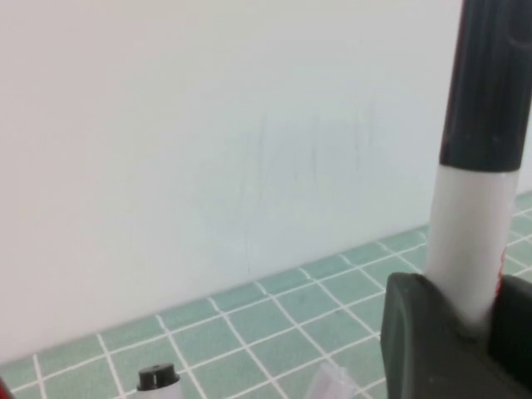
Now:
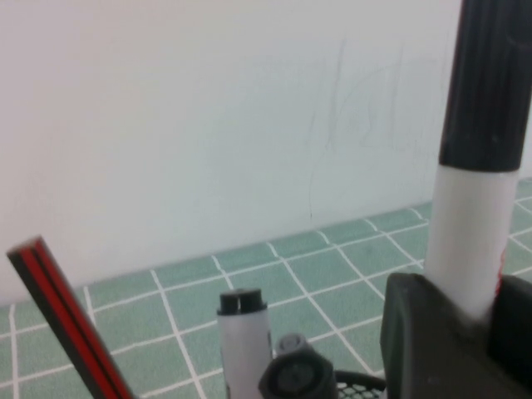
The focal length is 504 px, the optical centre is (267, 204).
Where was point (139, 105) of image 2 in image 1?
[77, 185]
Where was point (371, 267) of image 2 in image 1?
[304, 314]
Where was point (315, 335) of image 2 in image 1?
[251, 385]
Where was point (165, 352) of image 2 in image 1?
out of view
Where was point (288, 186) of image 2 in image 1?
[224, 244]
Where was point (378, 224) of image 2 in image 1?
[311, 271]
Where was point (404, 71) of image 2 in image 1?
[320, 136]
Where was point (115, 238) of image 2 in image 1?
[60, 308]
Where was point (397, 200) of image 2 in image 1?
[327, 248]
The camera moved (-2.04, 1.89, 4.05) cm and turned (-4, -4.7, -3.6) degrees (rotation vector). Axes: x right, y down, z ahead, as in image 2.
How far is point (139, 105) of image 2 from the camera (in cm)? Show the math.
Same point in image 1: (77, 185)
Lens distortion: small
Corrected for the turn = (77, 185) rotated by (4, 4.7, 3.6) degrees = (125, 140)
Shift in y = 140 - 105 = 35 px
Pixels from centre = 140 - 204 = -64 px
Depth = (focal length · move down - pixels from centre · move ahead) / shift = (504 · 1.89 - (-64) · 4.05) / 35 = (952.56 - (-259.2)) / 35 = 1211.76 / 35 = 34.6 cm
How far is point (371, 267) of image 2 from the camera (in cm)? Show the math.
Same point in image 1: (304, 314)
Lens distortion: small
Corrected for the turn = (304, 314) rotated by (4, 4.7, 3.6) degrees = (339, 282)
Shift in x = 339 - 371 = -32 px
Pixels from centre = 339 - 267 = 72 px
Depth = (focal length · move right - pixels from centre · move ahead) / shift = (504 · (-2.04) - 72 · 4.05) / (-32) = (-1028.16 - 291.6) / (-32) = -1319.76 / (-32) = 41.2 cm
